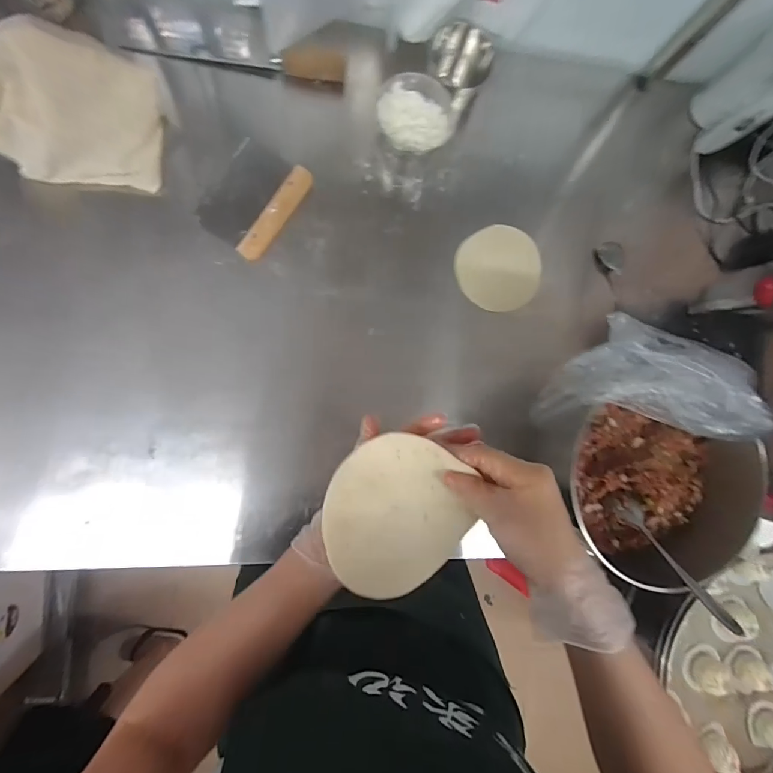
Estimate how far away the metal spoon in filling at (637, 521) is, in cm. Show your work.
Edges: (615, 500), (744, 633)
Physical span ≈ 21.3 cm
Span in pixels = √((744 − 615)² + (633 − 500)²) = 185 px
Focal length ≈ 390 px
Distance = focal length × physical span ÷ span in pixels = 390 × 21.3 ÷ 185 = 44.9 cm
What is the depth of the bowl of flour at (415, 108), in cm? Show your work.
Edges: (415, 73), (415, 154)
Physical span ≈ 12.0 cm
Span in pixels = 154 − 73 = 81 px
Distance = focal length × physical span ÷ span in pixels = 390 × 12.0 ÷ 81 = 57.8 cm
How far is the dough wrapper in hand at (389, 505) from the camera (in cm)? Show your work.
Edges: (397, 431), (397, 598)
Physical span ≈ 13.9 cm
Span in pixels = 598 − 431 = 167 px
Distance = focal length × physical span ÷ span in pixels = 390 × 13.9 ÷ 167 = 32.5 cm
